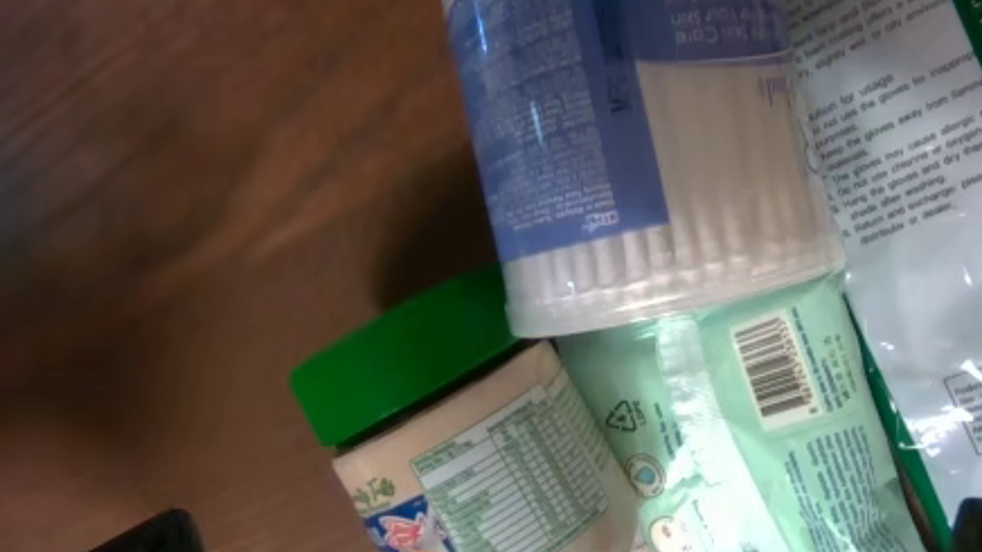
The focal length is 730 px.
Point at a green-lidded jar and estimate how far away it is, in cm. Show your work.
Location: (487, 487)
Edges: (365, 525), (582, 400)
Span in the image = √((582 - 365)² + (525 - 400)²) = 250 px
Real span ≈ 6.2 cm
Depth = focal length · real span / span in the image = 730 · 6.2 / 250 = 18.1 cm
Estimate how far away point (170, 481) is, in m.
0.273
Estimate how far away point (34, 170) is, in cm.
26.6
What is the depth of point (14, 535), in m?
0.297
